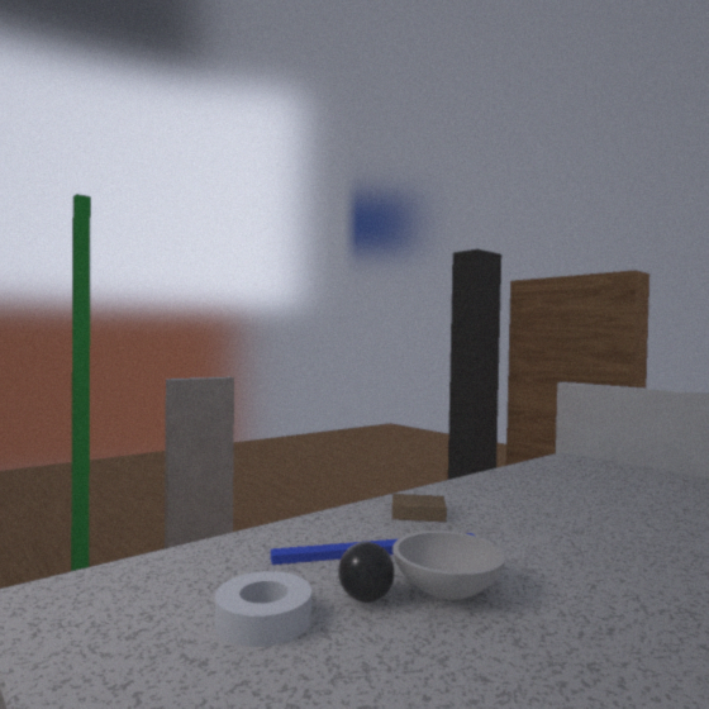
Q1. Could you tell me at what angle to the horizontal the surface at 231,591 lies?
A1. 0°

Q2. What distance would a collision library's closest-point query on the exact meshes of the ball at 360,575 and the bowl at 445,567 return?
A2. 0.4 centimeters

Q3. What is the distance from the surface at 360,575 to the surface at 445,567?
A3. 9.4 centimeters

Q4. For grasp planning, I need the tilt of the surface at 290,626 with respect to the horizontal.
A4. 90°

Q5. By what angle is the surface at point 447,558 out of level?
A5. 45°

